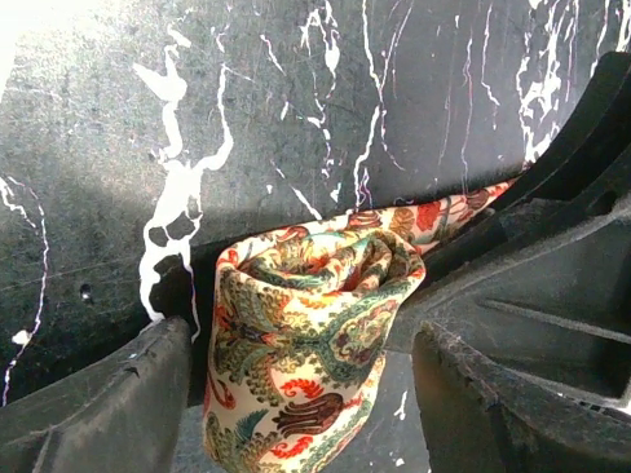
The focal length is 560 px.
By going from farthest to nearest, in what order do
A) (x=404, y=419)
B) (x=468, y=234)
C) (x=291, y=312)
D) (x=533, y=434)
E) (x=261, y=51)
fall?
(x=404, y=419) > (x=468, y=234) > (x=261, y=51) > (x=291, y=312) > (x=533, y=434)

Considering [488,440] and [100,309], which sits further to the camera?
[100,309]

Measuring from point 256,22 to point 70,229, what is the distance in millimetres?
69

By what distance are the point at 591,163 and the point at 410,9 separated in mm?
78

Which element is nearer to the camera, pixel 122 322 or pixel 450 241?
pixel 122 322

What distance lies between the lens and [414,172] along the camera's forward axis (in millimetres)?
213

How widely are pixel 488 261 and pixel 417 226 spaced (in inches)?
1.69

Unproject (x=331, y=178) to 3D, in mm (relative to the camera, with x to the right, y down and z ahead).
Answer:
(5, -18, 179)

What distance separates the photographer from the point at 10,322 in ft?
0.378

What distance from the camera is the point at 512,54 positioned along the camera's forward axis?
247mm

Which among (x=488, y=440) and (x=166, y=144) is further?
(x=166, y=144)

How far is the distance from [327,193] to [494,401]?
0.339 ft

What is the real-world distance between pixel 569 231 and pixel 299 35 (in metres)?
0.093

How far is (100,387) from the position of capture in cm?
9.2

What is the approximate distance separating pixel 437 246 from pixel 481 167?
0.217ft

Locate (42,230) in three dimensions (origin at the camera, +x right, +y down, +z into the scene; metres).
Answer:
(-0.057, -0.001, 0.116)

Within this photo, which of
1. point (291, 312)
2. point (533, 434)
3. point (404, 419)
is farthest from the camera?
point (404, 419)

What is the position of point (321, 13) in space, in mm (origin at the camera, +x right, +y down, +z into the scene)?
(2, -62, 158)

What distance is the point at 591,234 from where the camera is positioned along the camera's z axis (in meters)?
0.163

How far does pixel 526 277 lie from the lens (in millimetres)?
171

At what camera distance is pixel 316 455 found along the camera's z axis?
0.462ft

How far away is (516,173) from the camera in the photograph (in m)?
0.281

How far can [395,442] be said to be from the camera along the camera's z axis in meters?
0.261
